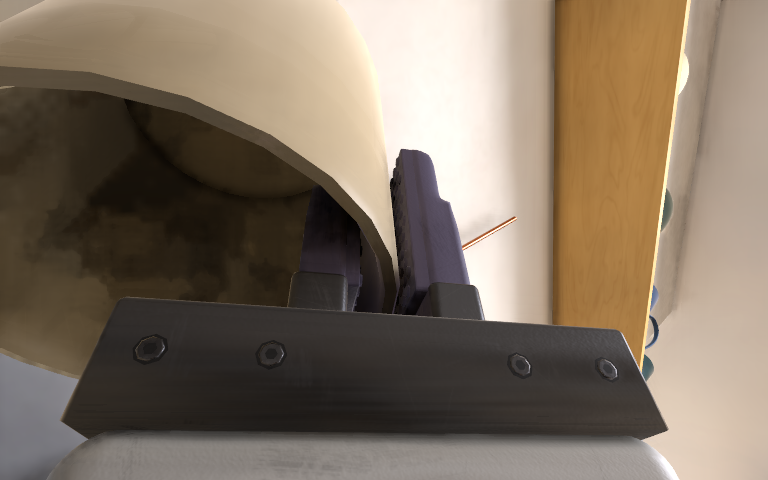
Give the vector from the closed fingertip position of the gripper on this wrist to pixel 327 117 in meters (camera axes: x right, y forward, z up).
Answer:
(-0.007, -0.055, 0.007)

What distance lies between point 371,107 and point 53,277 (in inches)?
4.26

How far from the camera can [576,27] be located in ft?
2.616

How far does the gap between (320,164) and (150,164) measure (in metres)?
0.130

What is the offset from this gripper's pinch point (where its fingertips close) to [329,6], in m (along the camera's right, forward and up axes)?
(-0.013, -0.010, 0.057)

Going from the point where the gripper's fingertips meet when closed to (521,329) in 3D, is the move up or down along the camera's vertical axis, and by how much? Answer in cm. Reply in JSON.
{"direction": "down", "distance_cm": 3.4}

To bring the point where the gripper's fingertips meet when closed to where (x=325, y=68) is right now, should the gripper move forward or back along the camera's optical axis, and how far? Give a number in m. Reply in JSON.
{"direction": "back", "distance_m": 0.042}

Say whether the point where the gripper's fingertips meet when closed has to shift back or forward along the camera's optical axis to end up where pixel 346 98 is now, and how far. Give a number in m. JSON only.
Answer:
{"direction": "back", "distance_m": 0.041}

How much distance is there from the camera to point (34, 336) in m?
0.106

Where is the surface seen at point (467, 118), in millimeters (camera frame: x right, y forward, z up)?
(161, 732, 234)

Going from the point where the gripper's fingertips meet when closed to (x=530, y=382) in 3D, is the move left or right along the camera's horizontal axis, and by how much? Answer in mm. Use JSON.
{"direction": "right", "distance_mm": 30}

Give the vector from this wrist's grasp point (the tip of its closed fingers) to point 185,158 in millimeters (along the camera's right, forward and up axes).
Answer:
(-83, 38, 19)

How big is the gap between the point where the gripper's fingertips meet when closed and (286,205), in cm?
6.7

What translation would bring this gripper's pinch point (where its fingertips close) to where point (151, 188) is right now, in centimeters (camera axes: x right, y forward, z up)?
(-9.1, 2.6, 0.4)

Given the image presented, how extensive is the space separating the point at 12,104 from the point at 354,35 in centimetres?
9.6

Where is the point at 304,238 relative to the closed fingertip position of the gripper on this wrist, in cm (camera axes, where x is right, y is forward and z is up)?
(-1.3, -4.4, -1.7)

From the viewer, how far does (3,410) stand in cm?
21.2

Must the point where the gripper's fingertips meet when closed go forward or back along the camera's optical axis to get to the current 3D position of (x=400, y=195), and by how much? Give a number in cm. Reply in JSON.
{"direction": "back", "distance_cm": 2.4}

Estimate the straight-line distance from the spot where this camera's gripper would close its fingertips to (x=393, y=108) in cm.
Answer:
53.0

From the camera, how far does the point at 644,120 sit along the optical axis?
2.508ft
